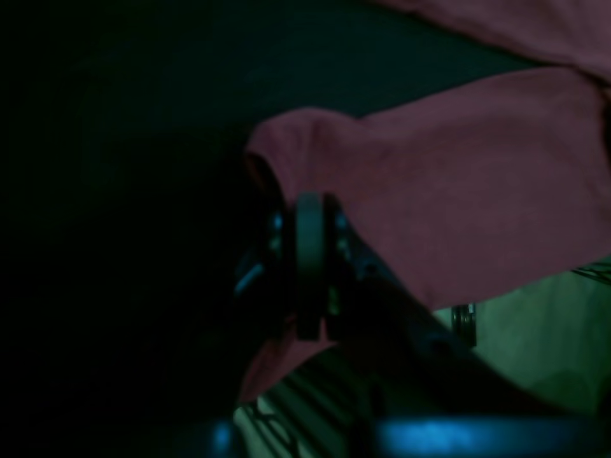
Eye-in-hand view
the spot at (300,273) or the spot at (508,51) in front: the spot at (300,273)
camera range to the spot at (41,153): 9.3 centimetres
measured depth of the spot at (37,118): 9.2 centimetres
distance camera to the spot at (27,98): 9.1 centimetres
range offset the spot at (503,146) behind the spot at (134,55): 9.7 centimetres
